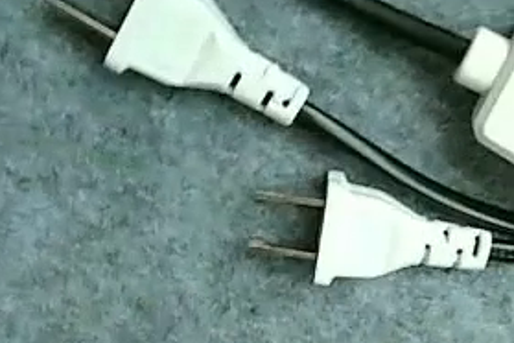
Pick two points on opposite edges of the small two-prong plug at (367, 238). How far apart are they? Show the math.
Physical span ≈ 2.0 cm
Opposite edges: (352, 277), (385, 194)
Span in the image = sqrt((385 - 352)^2 + (277 - 194)^2) = 89 px
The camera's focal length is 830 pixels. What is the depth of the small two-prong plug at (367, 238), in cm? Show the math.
Distance = focal length * physical span / span in the image = 830 * 2.0 / 89 = 18.7 cm
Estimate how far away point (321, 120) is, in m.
0.179
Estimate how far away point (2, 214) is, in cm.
19.2
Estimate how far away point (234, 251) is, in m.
0.195
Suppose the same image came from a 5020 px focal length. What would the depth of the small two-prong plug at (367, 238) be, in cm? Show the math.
Distance = focal length * physical span / span in the image = 5020 * 2.0 / 89 = 112.8 cm
